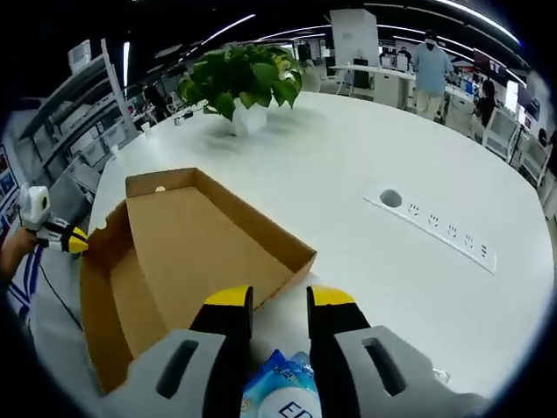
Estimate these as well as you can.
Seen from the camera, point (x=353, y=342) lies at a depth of 51mm.
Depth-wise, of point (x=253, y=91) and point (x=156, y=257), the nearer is point (x=156, y=257).
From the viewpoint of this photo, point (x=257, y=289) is 176mm away.
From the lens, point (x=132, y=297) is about 210mm away.
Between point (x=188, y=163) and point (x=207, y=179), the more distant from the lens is point (x=188, y=163).
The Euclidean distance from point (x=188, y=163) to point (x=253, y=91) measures 272mm.
